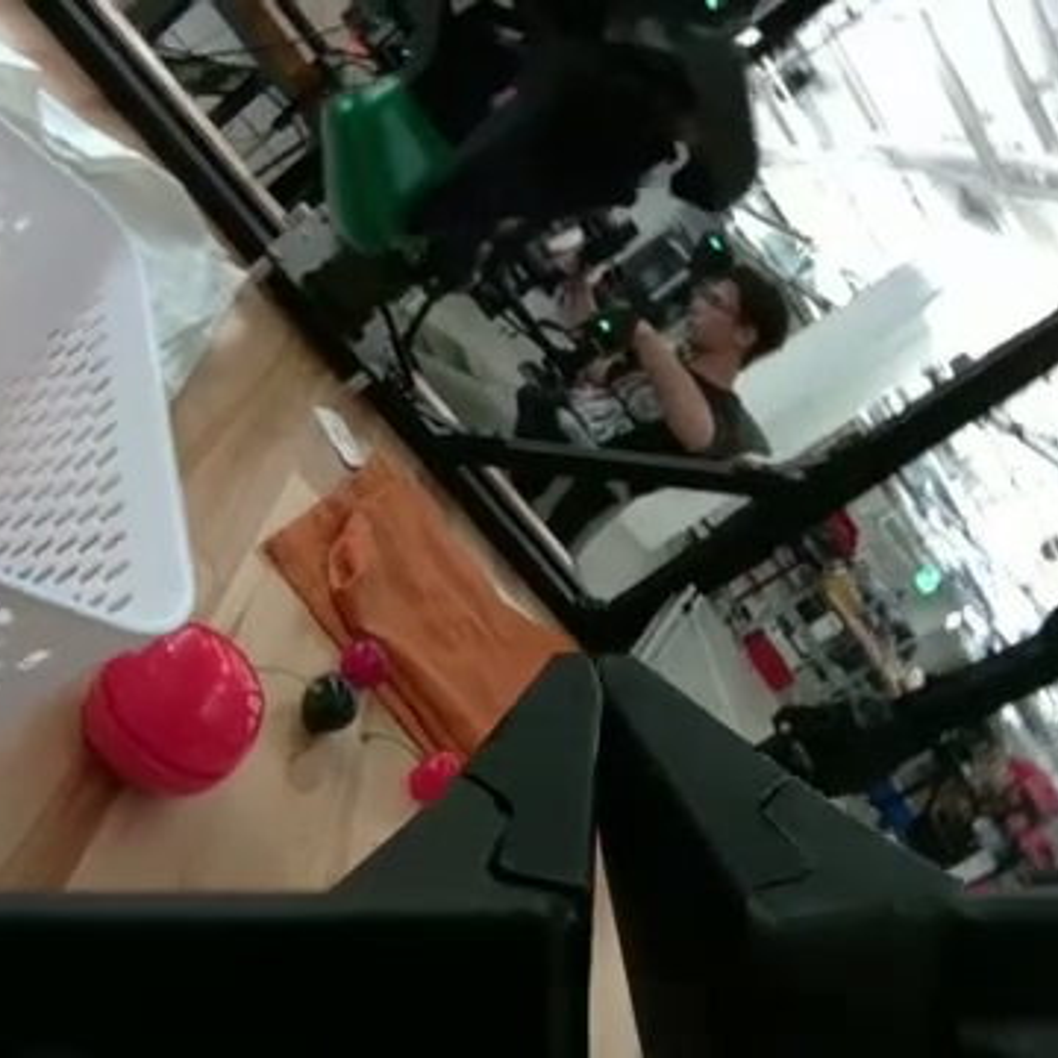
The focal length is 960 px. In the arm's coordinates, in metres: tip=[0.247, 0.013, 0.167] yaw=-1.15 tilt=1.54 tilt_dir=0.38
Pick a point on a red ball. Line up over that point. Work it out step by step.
Red ball: at (174, 695)
Going straight down, the gripper lands: left of the image
Error right in the image ≈ 0.007 m
Error up in the image ≈ 0.158 m
Image right, in the arm's axes = (cos(yaw), sin(yaw)) = (cos(-1.15), sin(-1.15)) = (0.408, -0.913)
Image up, in the arm's axes = (-sin(yaw), cos(yaw)) = (0.913, 0.408)
Move = error right × image right + error up × image up = 0.007 × (0.408, -0.913) + 0.158 × (0.913, 0.408) = (0.147, 0.058) m
New position = tip + move = (0.247, 0.013) + (0.147, 0.058) = (0.394, 0.071) m
Distance to move = √(0.147² + 0.058²) = 0.158 m
Lined up before moving (within 0.02 m)? 0.158 ≥ 0.02, so no
